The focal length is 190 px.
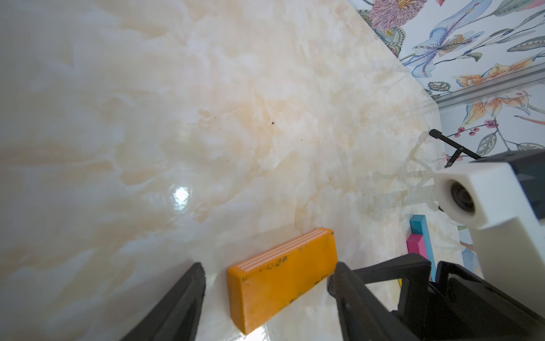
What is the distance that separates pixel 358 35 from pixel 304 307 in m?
0.31

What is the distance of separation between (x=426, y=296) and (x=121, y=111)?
0.729 ft

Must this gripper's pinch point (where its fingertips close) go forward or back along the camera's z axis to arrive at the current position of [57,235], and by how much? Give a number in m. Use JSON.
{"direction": "back", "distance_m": 0.026}

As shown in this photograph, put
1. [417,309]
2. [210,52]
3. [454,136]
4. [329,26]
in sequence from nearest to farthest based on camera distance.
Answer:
[210,52] → [417,309] → [329,26] → [454,136]

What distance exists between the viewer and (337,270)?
0.305 feet

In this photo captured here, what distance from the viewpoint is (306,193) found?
157mm

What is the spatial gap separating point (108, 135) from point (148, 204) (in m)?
0.03

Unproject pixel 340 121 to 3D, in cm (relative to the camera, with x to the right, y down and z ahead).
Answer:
(7.6, -4.5, 20.6)

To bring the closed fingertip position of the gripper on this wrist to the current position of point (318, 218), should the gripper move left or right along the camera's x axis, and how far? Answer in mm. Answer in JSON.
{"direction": "right", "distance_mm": 42}

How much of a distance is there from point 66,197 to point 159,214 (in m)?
0.03

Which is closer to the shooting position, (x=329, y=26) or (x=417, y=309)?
(x=417, y=309)

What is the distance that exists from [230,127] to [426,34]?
473 millimetres

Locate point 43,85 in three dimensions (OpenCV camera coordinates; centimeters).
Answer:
(-8.6, -2.8, 7.2)

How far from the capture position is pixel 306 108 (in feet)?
0.56

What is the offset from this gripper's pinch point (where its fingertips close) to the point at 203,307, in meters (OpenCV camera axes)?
(-0.034, 0.017, 0.002)

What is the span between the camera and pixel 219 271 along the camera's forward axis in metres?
0.10

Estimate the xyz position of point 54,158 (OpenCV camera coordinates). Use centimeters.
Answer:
(-8.1, -0.3, 7.1)

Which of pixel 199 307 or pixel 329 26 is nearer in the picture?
pixel 199 307

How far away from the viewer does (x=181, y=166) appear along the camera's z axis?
99 mm

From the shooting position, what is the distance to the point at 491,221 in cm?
9.0

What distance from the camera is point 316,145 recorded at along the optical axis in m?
0.17

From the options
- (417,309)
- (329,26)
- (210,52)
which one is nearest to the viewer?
(210,52)

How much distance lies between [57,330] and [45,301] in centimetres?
1.1

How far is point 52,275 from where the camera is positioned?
68 millimetres

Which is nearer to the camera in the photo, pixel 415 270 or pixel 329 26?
pixel 415 270

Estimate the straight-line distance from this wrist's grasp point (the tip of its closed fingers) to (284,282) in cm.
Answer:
2.4

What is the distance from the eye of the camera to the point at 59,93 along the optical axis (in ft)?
0.24
